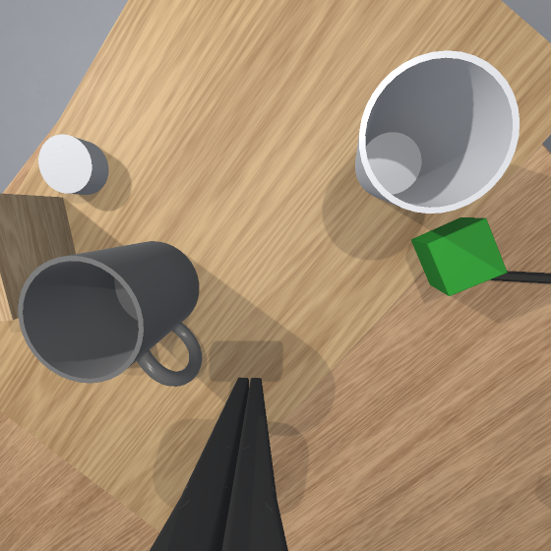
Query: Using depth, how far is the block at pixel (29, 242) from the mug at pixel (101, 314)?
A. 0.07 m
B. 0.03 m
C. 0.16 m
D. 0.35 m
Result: A. 0.07 m
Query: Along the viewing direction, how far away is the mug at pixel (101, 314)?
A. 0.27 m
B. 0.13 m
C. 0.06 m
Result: A. 0.27 m
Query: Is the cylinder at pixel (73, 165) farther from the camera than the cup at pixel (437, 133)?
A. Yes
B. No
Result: A. Yes
